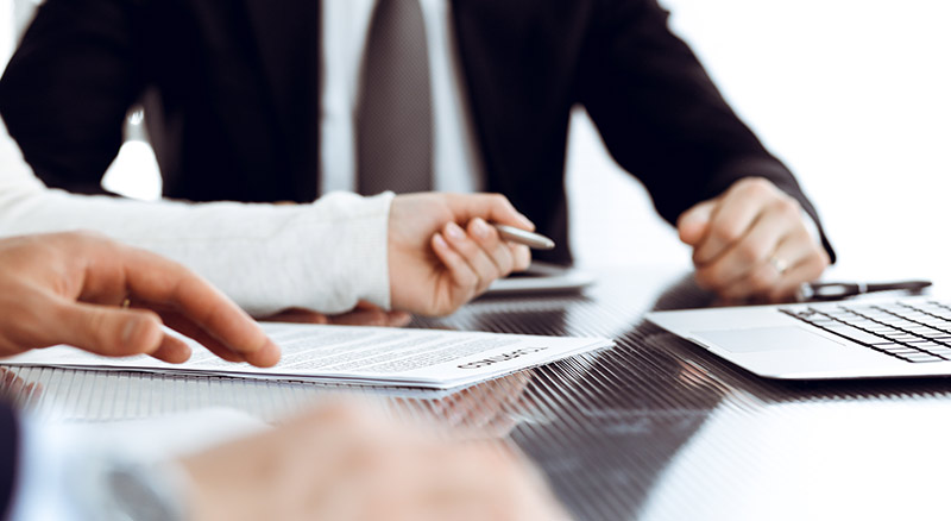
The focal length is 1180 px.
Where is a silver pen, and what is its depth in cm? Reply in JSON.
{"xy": [524, 237], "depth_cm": 91.2}
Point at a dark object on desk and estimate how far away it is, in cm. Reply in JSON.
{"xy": [854, 289], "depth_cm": 96.9}
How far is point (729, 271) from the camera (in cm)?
99.7
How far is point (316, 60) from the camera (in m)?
1.331
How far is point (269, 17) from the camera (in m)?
1.349
